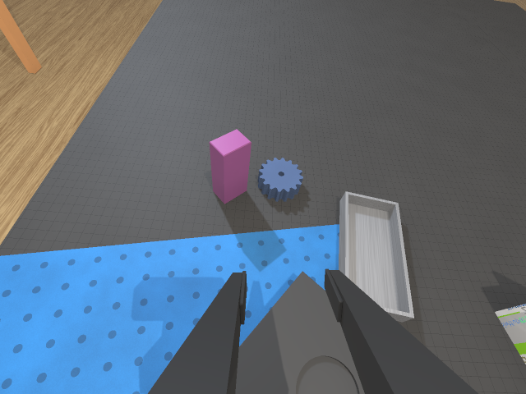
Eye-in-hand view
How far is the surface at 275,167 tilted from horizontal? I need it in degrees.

about 1°

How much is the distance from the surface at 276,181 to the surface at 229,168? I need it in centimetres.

about 6.8 cm

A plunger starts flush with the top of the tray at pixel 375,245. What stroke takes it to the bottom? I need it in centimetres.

about 1.6 cm

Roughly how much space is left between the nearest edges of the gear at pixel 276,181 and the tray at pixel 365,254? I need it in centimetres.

about 5.2 cm

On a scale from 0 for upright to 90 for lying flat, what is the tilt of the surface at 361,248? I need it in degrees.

about 90°

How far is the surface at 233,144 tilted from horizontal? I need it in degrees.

about 0°

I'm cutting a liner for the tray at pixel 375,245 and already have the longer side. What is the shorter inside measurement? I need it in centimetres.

about 5.6 cm

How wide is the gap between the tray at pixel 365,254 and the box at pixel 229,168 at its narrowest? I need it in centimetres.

about 11.5 cm

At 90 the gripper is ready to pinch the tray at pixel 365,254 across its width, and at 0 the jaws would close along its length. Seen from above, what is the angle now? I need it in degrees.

about 78°

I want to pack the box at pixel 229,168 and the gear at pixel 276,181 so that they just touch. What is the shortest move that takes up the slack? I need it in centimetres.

about 1.5 cm

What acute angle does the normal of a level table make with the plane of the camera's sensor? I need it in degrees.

about 54°

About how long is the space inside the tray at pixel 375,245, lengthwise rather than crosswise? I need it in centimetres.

about 12.1 cm

